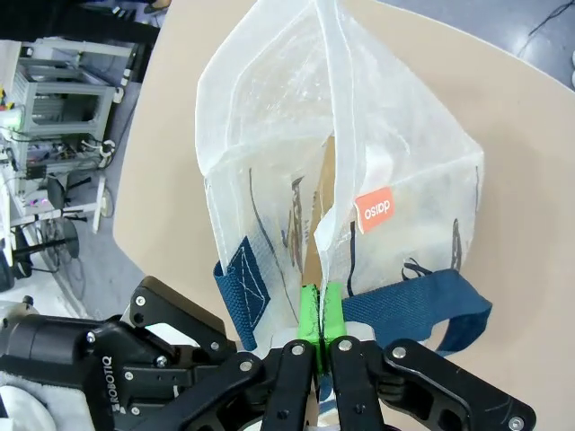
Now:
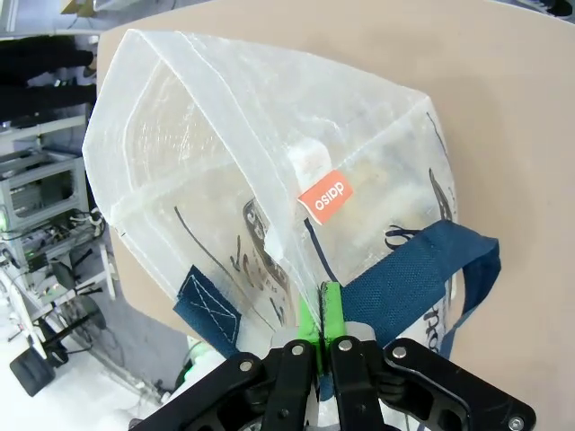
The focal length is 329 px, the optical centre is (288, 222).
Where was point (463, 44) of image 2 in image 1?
[524, 115]
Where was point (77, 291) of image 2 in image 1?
[63, 213]
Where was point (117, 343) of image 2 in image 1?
[82, 275]
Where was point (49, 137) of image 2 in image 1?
[89, 58]
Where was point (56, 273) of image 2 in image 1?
[49, 188]
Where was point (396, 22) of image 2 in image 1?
[472, 73]
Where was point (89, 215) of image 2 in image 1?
[101, 144]
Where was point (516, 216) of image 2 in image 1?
[515, 288]
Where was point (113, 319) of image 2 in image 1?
[87, 251]
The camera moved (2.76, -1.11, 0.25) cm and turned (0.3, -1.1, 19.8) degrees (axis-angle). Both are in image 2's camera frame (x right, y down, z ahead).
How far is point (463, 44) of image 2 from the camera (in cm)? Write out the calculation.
Match in image 1: (524, 115)
Lens distortion: too large to triangulate
Depth ~ 28.4 cm
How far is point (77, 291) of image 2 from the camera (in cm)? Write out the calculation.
Match in image 1: (63, 213)
Lens distortion: too large to triangulate
Depth ~ 202.6 cm
